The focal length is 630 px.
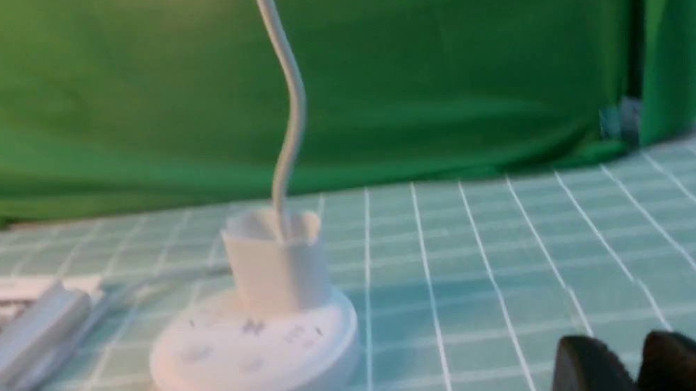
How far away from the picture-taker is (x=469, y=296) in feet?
1.472

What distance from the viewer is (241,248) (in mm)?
417

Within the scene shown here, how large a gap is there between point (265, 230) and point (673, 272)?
0.937 ft

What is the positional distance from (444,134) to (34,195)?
427mm

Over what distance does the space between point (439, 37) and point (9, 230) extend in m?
0.491

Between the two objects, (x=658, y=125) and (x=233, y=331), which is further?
(x=658, y=125)

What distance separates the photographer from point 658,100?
610mm

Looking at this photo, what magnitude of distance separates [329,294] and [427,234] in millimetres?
145

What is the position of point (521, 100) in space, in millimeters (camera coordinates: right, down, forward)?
(170, -93, 618)

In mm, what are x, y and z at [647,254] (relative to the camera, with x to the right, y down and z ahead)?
(223, 43, 461)

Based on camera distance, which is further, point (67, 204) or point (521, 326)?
point (67, 204)

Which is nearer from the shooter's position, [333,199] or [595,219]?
[595,219]

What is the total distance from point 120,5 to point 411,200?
32.4 centimetres

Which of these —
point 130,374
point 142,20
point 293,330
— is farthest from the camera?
point 142,20

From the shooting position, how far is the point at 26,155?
0.664m

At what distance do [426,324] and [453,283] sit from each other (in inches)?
1.99

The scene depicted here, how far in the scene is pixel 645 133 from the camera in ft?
2.022

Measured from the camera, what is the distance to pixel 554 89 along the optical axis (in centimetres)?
61.3

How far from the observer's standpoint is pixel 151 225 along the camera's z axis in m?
0.656

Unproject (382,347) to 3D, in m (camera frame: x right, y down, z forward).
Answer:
(0.023, 0.100, 0.414)

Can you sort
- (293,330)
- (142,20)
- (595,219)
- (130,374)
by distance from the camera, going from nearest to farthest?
(293,330) → (130,374) → (595,219) → (142,20)

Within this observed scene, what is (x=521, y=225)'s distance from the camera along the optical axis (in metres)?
0.532

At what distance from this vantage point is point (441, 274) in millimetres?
483
